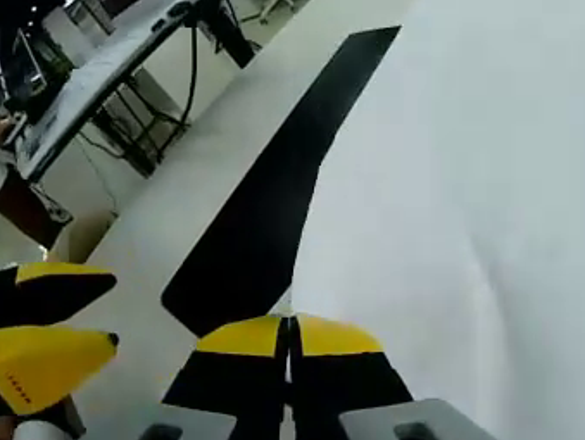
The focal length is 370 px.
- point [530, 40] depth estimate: 0.20 m
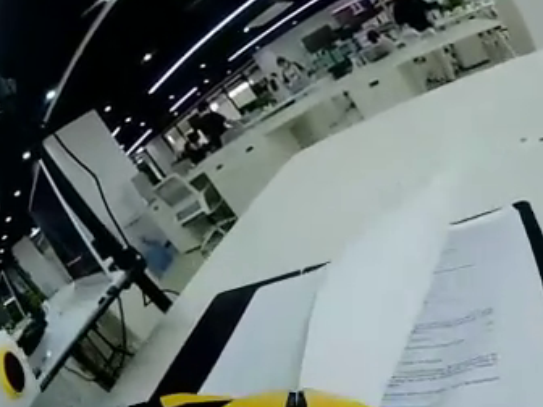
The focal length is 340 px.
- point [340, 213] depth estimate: 0.55 m
